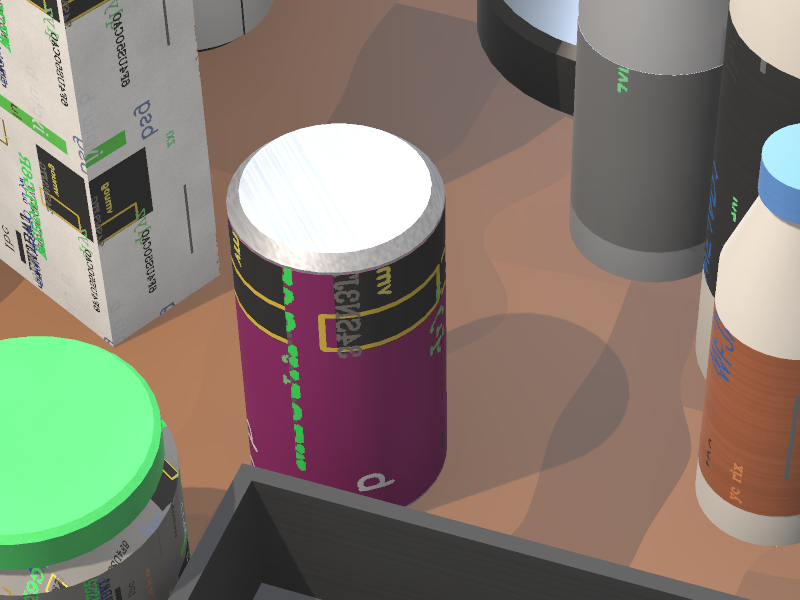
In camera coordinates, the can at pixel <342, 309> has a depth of 0.70 m.
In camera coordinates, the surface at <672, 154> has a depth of 0.81 m.
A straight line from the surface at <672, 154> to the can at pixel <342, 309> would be 0.16 m long.
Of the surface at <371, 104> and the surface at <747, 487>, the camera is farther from the surface at <371, 104>.
